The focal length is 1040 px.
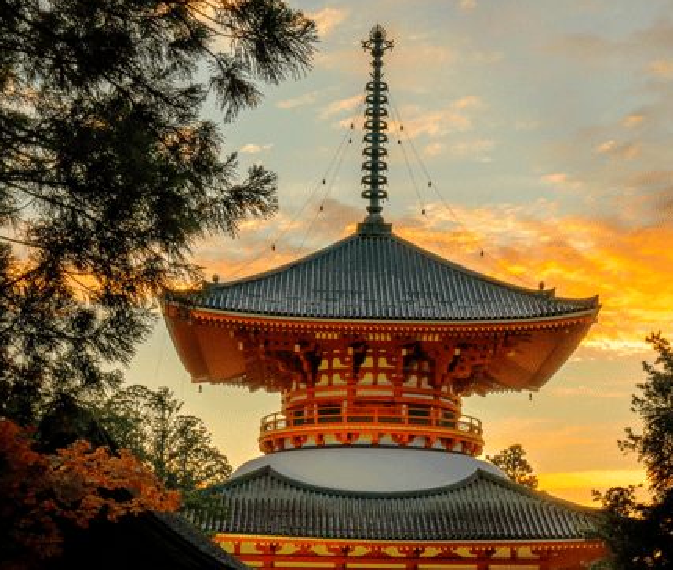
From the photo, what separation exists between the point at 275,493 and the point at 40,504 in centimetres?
1850

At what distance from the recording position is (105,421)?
22.9m

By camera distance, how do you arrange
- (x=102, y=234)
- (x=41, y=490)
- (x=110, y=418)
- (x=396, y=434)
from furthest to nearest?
(x=396, y=434), (x=110, y=418), (x=41, y=490), (x=102, y=234)

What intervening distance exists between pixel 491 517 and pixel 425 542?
2069 mm

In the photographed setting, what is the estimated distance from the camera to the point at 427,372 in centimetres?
3016

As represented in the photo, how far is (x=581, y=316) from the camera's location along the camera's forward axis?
27742 mm

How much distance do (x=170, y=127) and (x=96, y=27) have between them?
2.48ft

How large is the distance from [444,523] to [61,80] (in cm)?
2127

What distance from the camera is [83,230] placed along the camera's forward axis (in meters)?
6.52

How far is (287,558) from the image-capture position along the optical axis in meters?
26.5

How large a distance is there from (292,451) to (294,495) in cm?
239

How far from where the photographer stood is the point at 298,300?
2980 cm

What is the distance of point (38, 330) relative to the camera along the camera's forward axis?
6.30 meters

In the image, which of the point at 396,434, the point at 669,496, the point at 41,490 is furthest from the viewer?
the point at 396,434

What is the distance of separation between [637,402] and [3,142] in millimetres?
18037

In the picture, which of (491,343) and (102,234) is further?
(491,343)

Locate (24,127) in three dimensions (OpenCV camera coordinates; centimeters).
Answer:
(-199, -100, 683)

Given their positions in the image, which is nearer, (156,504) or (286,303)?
(156,504)

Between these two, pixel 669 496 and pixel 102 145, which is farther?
pixel 669 496

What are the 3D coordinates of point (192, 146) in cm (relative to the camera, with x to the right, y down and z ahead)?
(-96, -91, 706)

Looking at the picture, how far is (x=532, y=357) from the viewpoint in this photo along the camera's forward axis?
104ft

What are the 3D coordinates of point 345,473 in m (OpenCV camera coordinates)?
(0.26, 5.20, 28.49)

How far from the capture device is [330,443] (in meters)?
29.3
